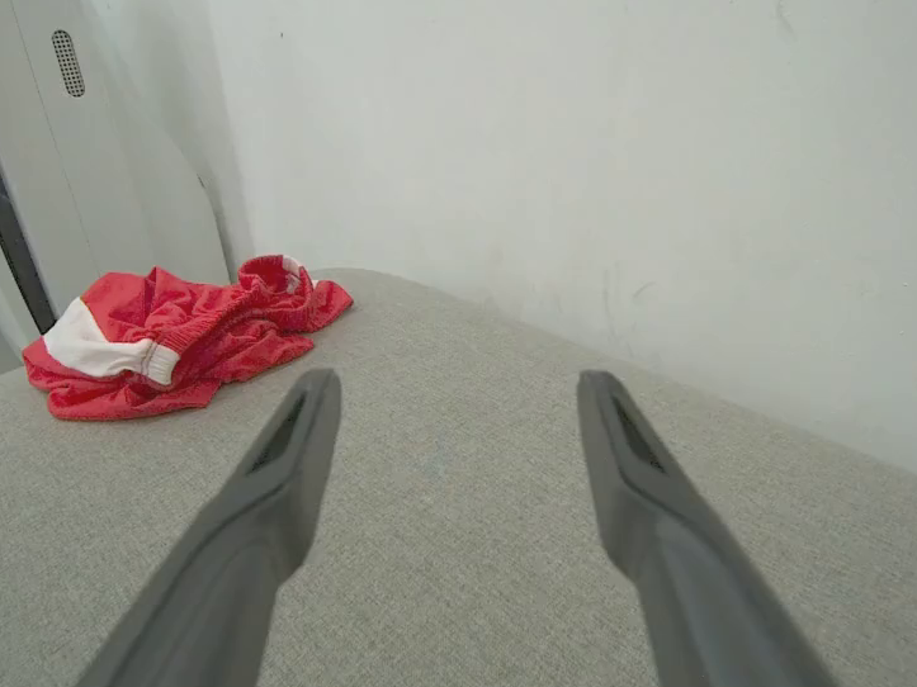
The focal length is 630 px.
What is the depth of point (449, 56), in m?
0.65
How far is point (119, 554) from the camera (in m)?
0.28
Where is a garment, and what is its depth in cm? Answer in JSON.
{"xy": [157, 337], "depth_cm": 37.0}
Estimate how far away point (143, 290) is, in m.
0.43
